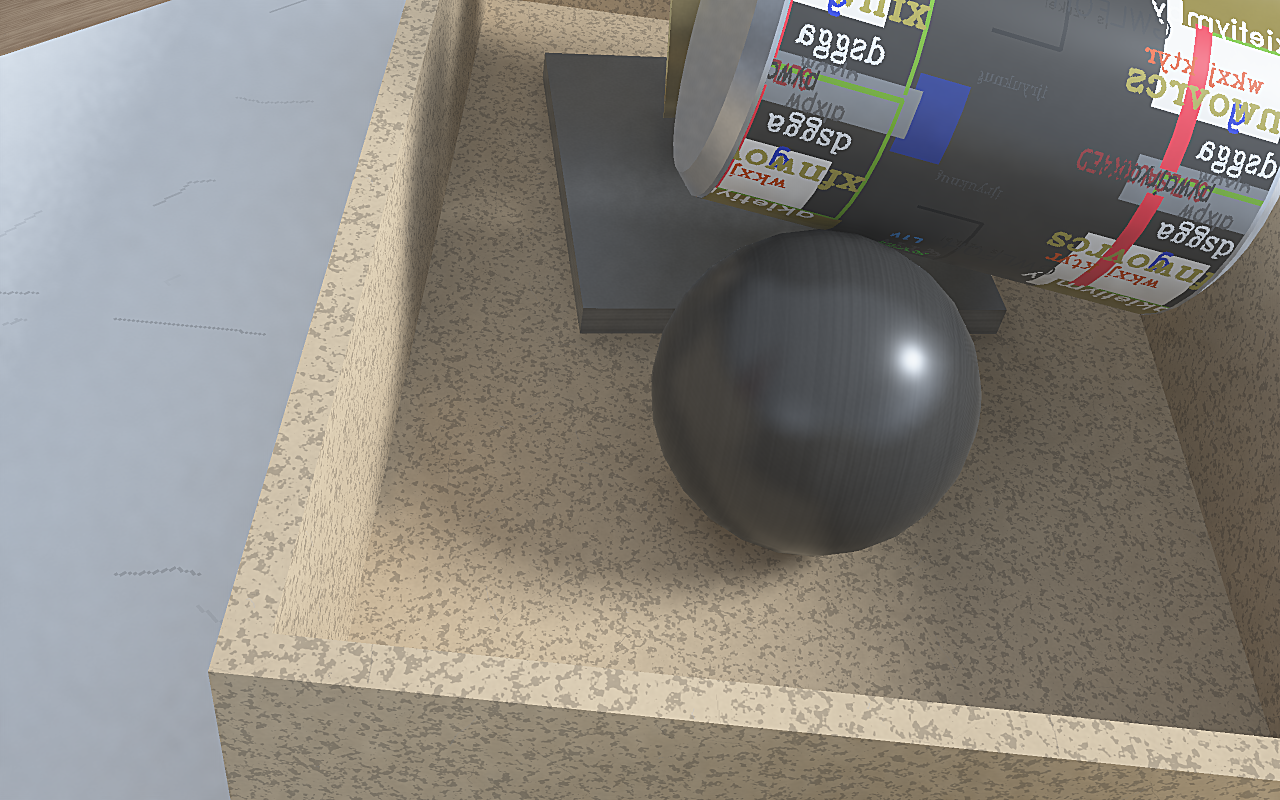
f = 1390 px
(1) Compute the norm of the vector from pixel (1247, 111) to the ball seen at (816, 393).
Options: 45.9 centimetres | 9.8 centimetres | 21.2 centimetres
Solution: 9.8 centimetres
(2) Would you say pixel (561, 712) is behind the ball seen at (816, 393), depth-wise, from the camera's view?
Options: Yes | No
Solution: No
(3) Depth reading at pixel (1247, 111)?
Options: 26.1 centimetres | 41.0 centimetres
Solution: 26.1 centimetres
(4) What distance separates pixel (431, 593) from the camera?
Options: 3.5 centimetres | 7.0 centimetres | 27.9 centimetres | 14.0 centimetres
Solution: 27.9 centimetres
